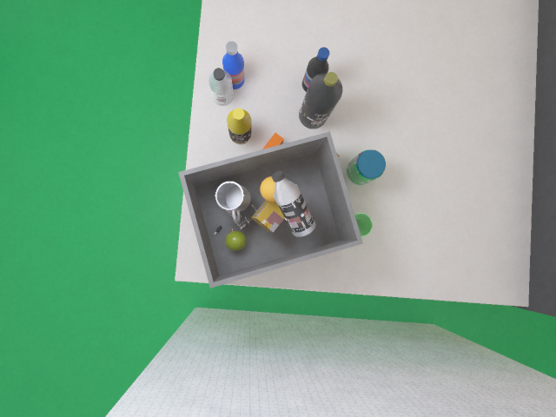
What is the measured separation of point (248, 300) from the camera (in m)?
2.024

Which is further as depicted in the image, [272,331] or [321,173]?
[272,331]

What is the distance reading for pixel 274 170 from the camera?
133.7 cm

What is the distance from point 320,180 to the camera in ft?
4.409

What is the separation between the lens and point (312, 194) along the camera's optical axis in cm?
133.9

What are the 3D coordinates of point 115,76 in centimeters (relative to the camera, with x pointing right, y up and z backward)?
(-76.4, 62.1, -206.3)

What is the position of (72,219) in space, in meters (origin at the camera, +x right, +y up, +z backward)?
(-0.935, -0.049, -2.001)

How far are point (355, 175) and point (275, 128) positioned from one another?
11.35 inches

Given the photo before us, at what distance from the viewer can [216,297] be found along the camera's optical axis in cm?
201.6

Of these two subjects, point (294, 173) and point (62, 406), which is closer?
point (294, 173)

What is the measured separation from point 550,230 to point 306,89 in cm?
83.3

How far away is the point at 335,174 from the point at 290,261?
257 millimetres

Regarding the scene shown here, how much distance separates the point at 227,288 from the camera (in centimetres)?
202.2

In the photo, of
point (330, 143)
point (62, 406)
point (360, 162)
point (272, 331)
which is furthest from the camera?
point (62, 406)

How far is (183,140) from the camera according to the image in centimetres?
206.1

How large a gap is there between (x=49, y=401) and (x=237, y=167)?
59.33 inches

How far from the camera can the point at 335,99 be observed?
111.7 cm
